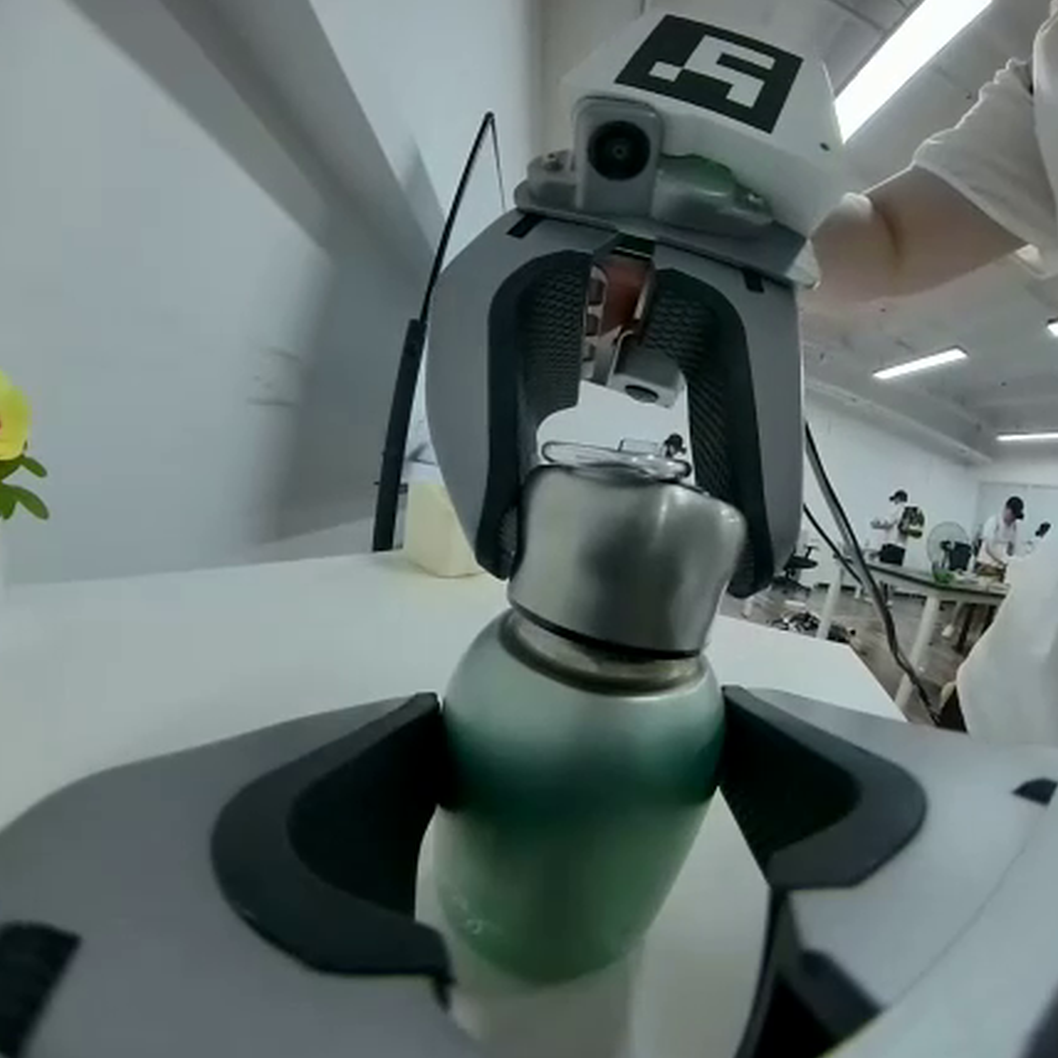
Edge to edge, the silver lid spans 4.8 centimetres.
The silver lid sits 7.5 centimetres from the camera.
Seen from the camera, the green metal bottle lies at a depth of 7.0 centimetres.
